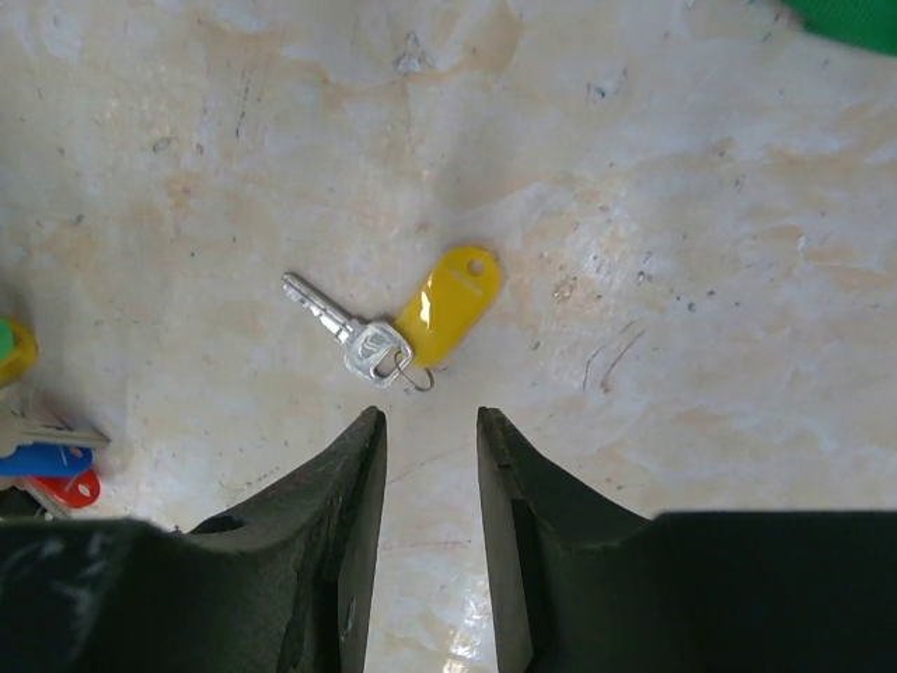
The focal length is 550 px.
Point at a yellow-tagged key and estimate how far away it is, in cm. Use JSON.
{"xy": [459, 290], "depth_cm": 18.9}
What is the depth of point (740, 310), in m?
0.19
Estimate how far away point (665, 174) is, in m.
0.17
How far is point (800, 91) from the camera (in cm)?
16.3
